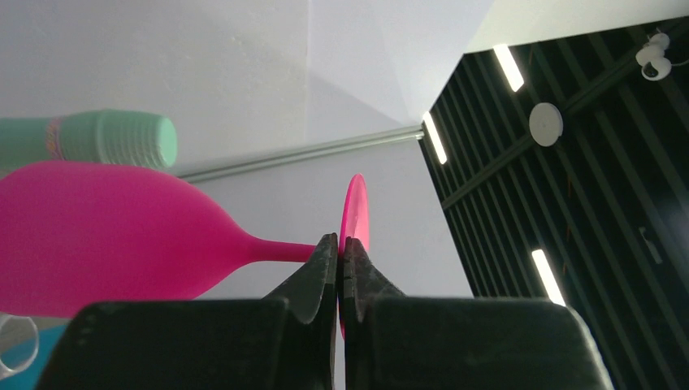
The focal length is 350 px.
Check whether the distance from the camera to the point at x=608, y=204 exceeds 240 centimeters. no
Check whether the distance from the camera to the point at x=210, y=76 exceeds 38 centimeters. yes
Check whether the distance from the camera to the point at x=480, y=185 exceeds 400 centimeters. no
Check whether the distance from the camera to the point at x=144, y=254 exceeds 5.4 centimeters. yes
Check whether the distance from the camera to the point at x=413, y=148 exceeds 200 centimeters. no
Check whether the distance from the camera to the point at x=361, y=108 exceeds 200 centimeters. no
